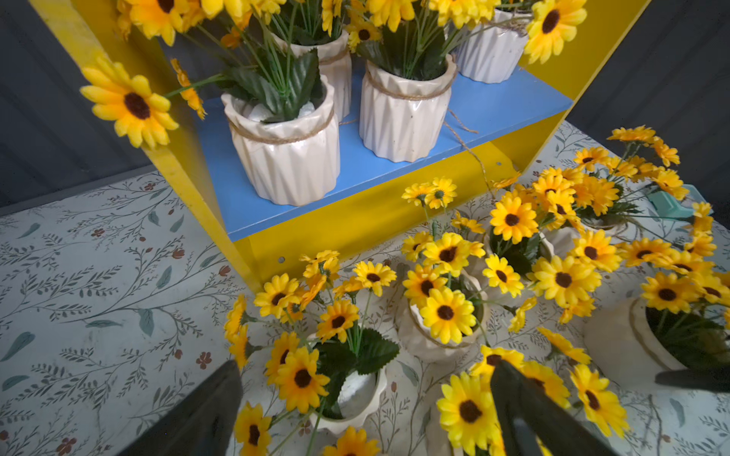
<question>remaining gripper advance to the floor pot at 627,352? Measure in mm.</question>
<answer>130</answer>
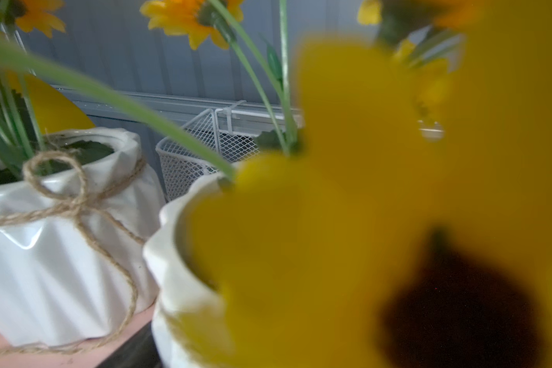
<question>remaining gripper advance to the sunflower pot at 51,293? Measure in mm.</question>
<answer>22</answer>
